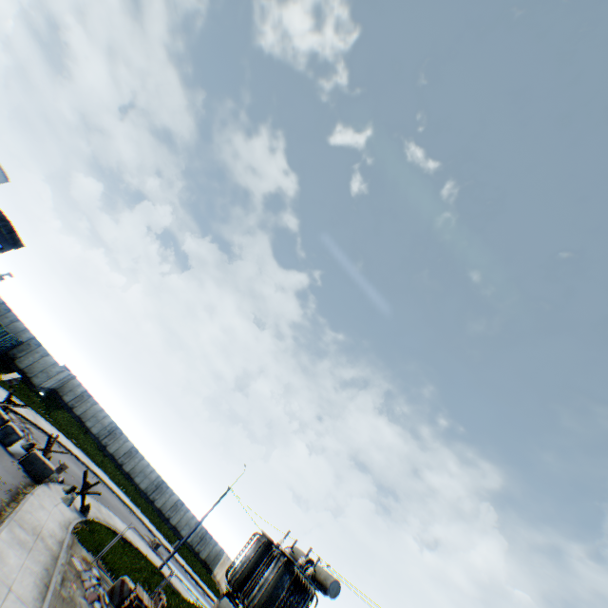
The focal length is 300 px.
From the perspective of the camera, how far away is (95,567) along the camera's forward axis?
15625 millimetres

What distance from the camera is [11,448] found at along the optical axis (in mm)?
18109

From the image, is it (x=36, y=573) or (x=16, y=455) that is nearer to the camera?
(x=36, y=573)

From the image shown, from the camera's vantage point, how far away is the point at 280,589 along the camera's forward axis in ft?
46.9

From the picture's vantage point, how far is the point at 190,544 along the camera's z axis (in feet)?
154

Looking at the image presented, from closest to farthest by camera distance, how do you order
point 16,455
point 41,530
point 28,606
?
point 28,606 < point 41,530 < point 16,455

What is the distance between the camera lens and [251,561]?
16.2 meters

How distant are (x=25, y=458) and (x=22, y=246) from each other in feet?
47.4

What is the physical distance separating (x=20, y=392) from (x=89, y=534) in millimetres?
18460

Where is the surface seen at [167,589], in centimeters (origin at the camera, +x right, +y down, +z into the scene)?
(-1022, 2141, 2280)

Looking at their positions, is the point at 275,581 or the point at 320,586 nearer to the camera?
the point at 275,581

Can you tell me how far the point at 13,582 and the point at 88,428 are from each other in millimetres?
41816

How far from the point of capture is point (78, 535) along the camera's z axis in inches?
679

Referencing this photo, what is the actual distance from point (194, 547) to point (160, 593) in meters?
39.0

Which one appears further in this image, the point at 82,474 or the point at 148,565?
the point at 82,474

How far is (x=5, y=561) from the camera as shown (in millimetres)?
10234

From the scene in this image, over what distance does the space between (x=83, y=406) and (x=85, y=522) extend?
31022mm

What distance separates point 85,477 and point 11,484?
566 centimetres

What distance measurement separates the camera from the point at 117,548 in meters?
19.1

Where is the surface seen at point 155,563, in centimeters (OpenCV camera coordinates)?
(-1249, 2182, 2553)

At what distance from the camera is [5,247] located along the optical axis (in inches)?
828

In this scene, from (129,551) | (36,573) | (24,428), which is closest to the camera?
(36,573)

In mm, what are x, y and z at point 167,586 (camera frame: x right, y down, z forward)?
(-10237, 21223, 22828)
